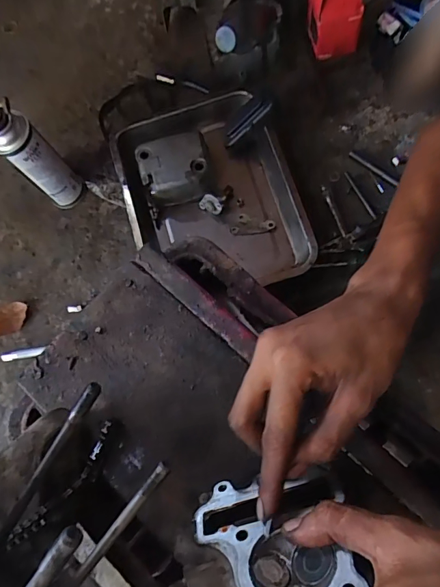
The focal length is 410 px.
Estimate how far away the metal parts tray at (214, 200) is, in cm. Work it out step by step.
Edges: (200, 101), (265, 286)
Actual size ≈ 31.6 cm
Apparent size = √((265 - 200)² + (286 - 101)²) = 196 px
Depth = focal length × actual size / apparent size = 410 × 31.6 / 196 = 66.1 cm
